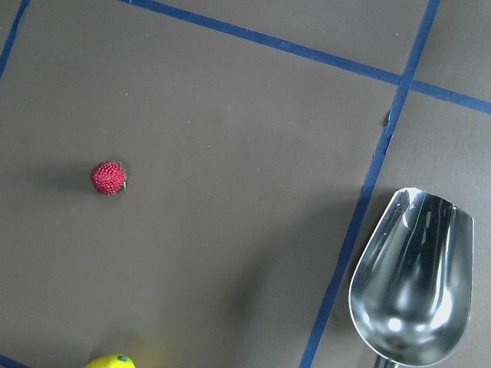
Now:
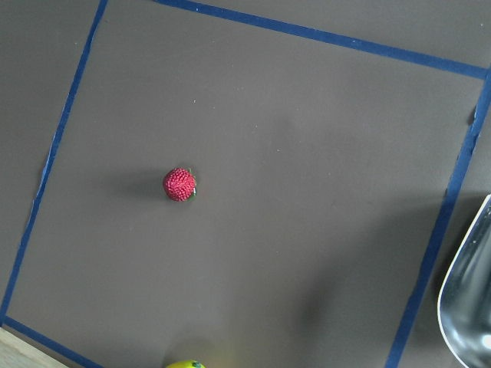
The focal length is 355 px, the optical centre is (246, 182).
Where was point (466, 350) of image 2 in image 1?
[374, 333]
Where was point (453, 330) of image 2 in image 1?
[363, 315]
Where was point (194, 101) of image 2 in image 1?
[126, 94]
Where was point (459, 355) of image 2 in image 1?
[367, 338]
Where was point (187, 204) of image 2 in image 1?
[117, 197]
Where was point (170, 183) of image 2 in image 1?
[98, 176]
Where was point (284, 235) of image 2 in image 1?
[213, 229]
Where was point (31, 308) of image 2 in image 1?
out of view
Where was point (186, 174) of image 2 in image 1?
[115, 167]
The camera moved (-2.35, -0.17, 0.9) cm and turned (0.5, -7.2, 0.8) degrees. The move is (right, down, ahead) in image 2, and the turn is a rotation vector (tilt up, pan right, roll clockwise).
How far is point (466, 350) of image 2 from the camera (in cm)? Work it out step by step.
Match in image 1: (374, 333)
Lens distortion: small
Without the rotation = (374, 333) rotated by (-0.5, 7.2, -0.8) degrees = (430, 343)
Shift in x = 430 - 466 = -36 px
Pixels from centre = 430 - 246 = 184 px
Depth = (focal length * move right - pixels from centre * move ahead) / shift = (355 * (-2.35) - 184 * 0.9) / (-36) = (-834.25 - 165.6) / (-36) = -999.85 / (-36) = 27.8 cm
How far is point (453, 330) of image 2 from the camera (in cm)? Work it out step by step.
Match in image 1: (363, 315)
Lens distortion: small
Without the rotation = (363, 315) rotated by (-0.5, 7.2, -0.8) degrees = (417, 324)
Shift in x = 417 - 453 = -36 px
Pixels from centre = 417 - 246 = 171 px
Depth = (focal length * move right - pixels from centre * move ahead) / shift = (355 * (-2.35) - 171 * 0.9) / (-36) = (-834.25 - 153.9) / (-36) = -988.15 / (-36) = 27.4 cm
